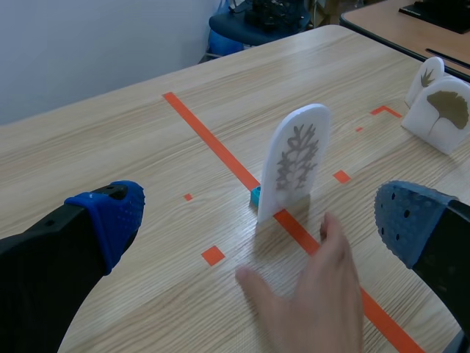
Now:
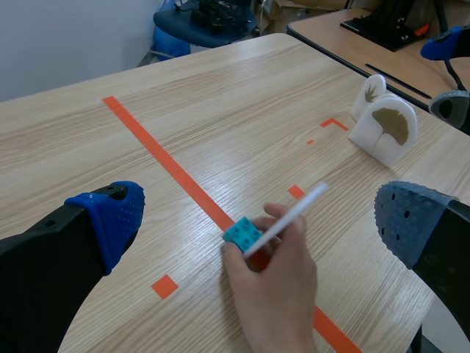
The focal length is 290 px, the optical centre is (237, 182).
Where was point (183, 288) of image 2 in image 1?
[229, 258]
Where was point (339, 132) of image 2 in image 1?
[391, 119]
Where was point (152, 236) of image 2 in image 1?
[203, 212]
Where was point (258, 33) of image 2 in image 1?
[311, 28]
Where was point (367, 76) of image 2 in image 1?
[424, 60]
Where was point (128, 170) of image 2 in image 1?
[184, 155]
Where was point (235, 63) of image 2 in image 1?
[285, 56]
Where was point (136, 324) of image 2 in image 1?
[187, 285]
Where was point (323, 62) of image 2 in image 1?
[377, 51]
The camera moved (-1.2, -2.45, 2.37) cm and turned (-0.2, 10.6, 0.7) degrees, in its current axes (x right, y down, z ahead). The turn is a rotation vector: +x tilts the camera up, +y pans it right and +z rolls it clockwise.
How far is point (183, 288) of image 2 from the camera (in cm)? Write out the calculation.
Same point in image 1: (229, 258)
Lens distortion: small
With the camera's turn undone = (229, 258) rotated by (0.2, -10.6, -0.7) degrees = (175, 259)
Shift in y = 259 - 288 = -29 px
Pixels from centre = 259 - 182 = 77 px
Depth = (focal length * move down - pixels from centre * move ahead) / shift = (290 * (-2.45) - 77 * 2.37) / (-29) = (-710.5 - 182.49) / (-29) = -892.99 / (-29) = 30.8 cm
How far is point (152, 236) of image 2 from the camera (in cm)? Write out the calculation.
Same point in image 1: (203, 212)
Lens distortion: small
With the camera's turn undone = (203, 212) rotated by (0.2, -10.6, -0.7) degrees = (147, 213)
Shift in y = 213 - 236 = -23 px
Pixels from centre = 213 - 182 = 31 px
Depth = (focal length * move down - pixels from centre * move ahead) / shift = (290 * (-2.45) - 31 * 2.37) / (-23) = (-710.5 - 73.47) / (-23) = -783.97 / (-23) = 34.1 cm
